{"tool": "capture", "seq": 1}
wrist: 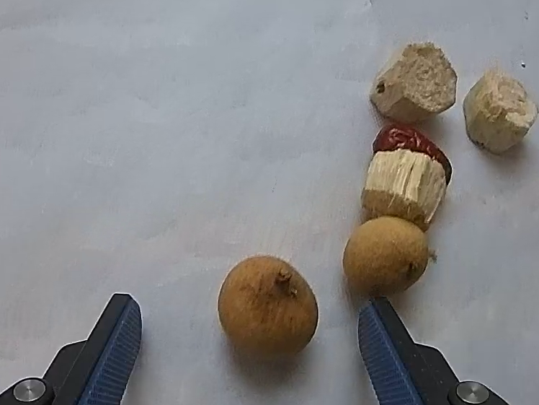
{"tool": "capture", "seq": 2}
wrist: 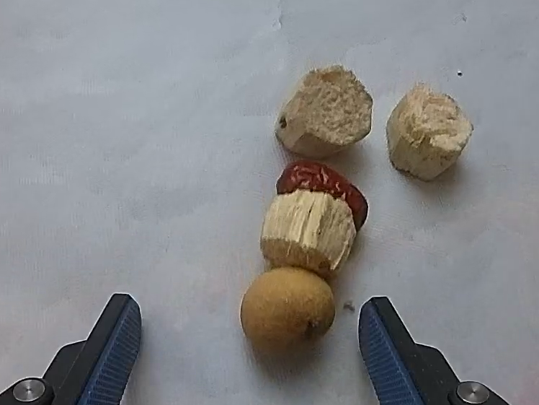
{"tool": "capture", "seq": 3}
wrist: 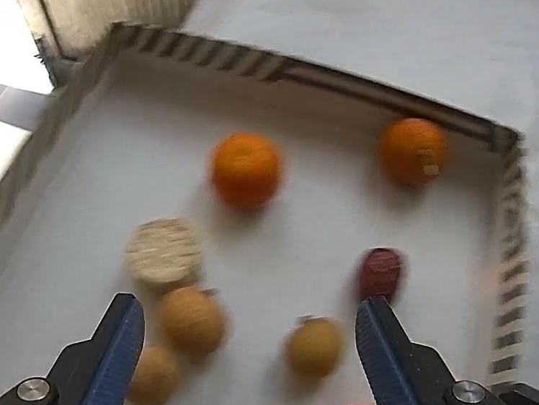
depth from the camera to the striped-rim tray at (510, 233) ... 17.8 centimeters.
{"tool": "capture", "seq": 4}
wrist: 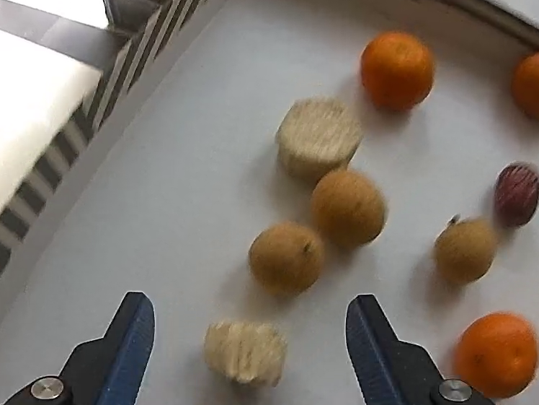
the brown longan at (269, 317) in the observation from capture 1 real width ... 2.5 centimeters.
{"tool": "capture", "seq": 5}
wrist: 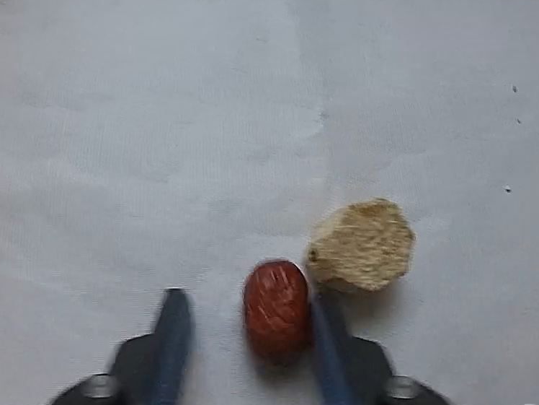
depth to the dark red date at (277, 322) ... 11.6 centimeters.
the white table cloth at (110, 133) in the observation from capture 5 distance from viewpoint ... 15.0 centimeters.
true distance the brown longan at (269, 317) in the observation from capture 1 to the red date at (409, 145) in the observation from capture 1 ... 7.1 centimeters.
